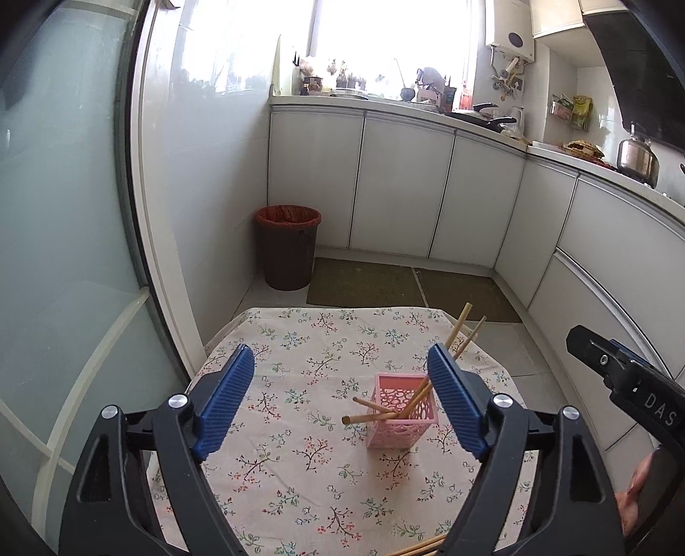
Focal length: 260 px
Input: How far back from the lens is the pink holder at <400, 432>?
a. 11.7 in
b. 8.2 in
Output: a.
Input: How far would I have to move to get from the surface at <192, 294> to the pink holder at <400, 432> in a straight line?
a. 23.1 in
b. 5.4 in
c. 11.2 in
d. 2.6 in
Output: a.
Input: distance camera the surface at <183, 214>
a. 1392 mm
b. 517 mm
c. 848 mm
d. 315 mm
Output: b.
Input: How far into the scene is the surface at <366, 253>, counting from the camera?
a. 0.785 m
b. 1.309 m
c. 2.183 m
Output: b.
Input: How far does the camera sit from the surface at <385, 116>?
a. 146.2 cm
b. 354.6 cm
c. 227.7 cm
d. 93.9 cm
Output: d.
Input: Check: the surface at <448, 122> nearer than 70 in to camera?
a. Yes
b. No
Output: a.
